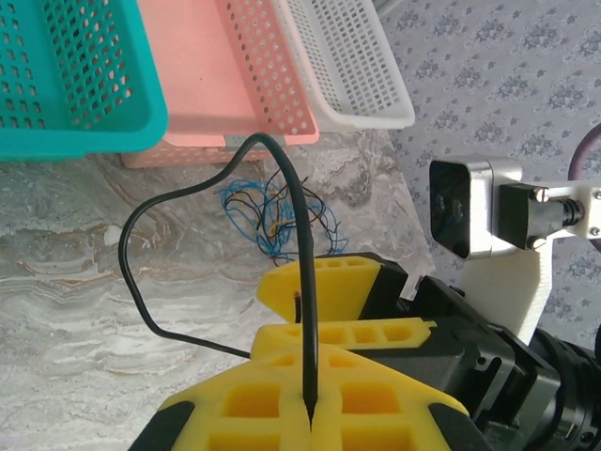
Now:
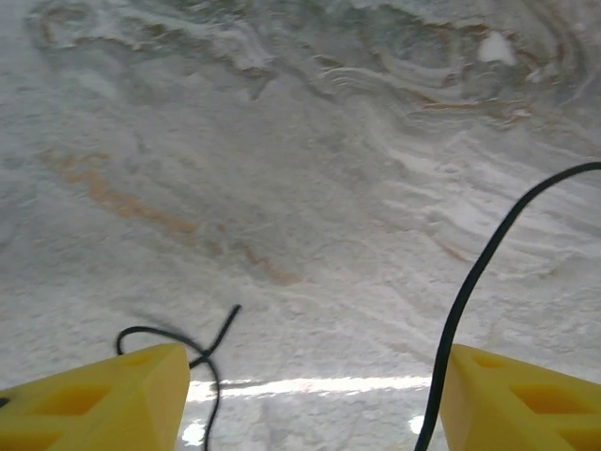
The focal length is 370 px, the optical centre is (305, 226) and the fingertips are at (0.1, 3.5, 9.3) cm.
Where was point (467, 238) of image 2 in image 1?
[128, 361]
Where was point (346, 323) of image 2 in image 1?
out of view
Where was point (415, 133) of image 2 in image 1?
[70, 307]
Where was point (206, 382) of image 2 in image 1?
out of view
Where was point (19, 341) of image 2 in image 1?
out of view
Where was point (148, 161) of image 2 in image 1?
out of view
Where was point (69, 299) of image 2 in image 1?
out of view
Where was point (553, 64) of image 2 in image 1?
[157, 234]
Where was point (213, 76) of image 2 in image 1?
out of view
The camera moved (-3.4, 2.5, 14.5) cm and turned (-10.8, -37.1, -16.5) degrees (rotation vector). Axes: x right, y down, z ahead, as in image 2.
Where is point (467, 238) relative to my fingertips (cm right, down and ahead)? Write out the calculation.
Match in image 1: (128, 361)
Lens distortion: small
Corrected for the turn = (128, 361) rotated by (10.8, 37.1, 16.5) degrees = (363, 261)
Parallax in x = 363 − 467 = -104 px
Pixels from centre = 363 − 305 = 58 px
Depth = (focal length × move right − pixels from centre × move ahead) ÷ parallax = (370 × (-3.4) − 58 × 14.5) ÷ (-104) = (-1258 − 841) ÷ (-104) = -2099 ÷ (-104) = 20.2 cm
Right of the camera ≈ 9.0 cm
Down from the camera ≈ 0.7 cm
Offset = (right, down, depth) − fingertips = (9.0, 0.7, 20.2) − (0.1, 3.5, 9.3) = (8.9, -2.8, 10.9) cm
Would closing now pinch that exact spot? no
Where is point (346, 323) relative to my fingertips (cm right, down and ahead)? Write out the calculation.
Match in image 1: out of view, so can't triangulate
Depth ≈ 18.3 cm
Right of the camera = (x − centre x) × depth ÷ focal length = (346 − 305) × 18.3 ÷ 370 = 2.0 cm
Down from the camera = (y − centre y) × depth ÷ focal length = (323 − 226) × 18.3 ÷ 370 = 4.8 cm
Offset = (right, down, depth) − fingertips = (2.0, 4.8, 18.3) − (0.1, 3.5, 9.3) = (1.9, 1.3, 9.0) cm
Would closing now pinch that exact spot? no
